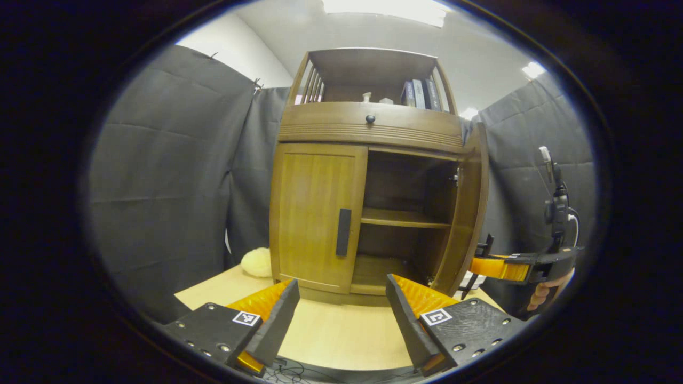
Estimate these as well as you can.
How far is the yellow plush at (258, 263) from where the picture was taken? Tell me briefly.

Roughly 0.620 meters from the viewpoint.

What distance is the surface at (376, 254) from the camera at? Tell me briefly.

About 0.818 meters from the camera.

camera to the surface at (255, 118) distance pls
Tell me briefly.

Close to 1.094 meters.

